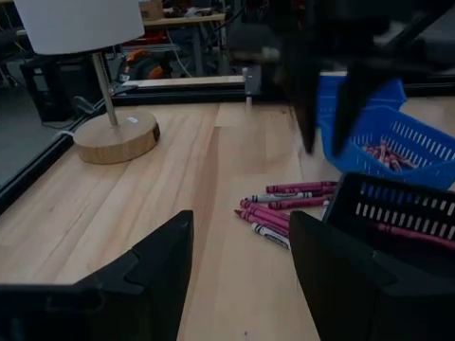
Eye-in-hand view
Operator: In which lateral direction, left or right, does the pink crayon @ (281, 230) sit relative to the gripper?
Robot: Right.
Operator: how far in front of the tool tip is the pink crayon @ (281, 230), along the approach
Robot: About 187 millimetres.
